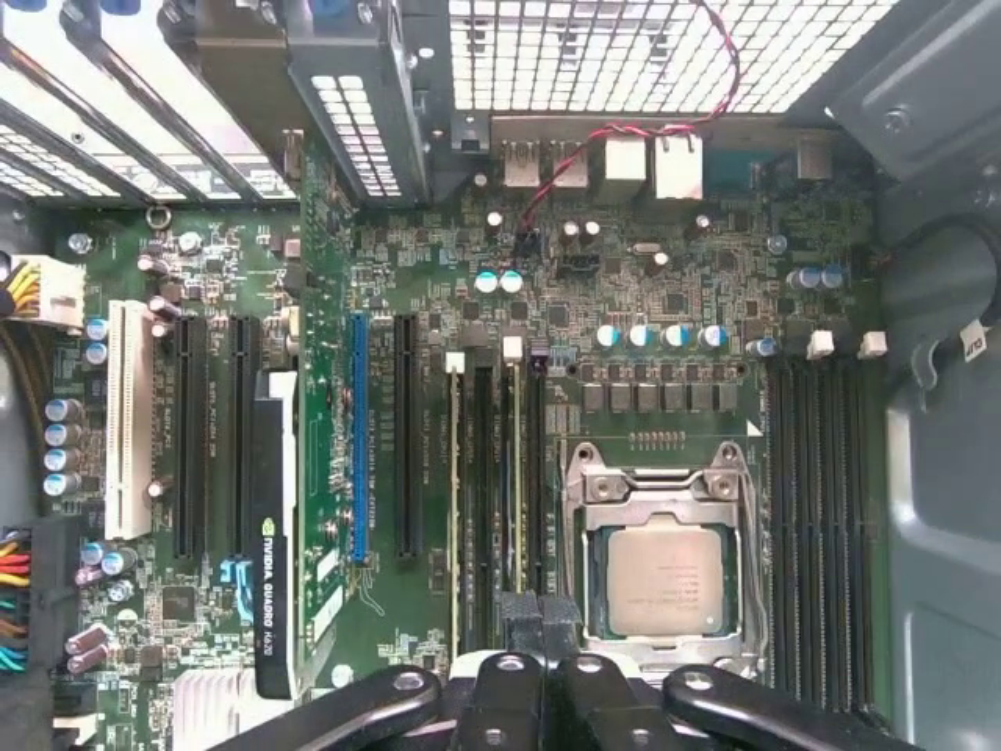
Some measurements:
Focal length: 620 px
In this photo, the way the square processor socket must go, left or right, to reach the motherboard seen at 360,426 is left.
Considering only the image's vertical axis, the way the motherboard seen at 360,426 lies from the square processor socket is up.
